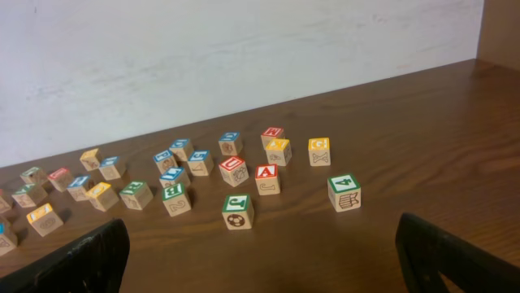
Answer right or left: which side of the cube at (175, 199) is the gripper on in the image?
right

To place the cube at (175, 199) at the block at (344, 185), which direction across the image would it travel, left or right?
right

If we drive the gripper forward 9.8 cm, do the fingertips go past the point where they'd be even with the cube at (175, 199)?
no

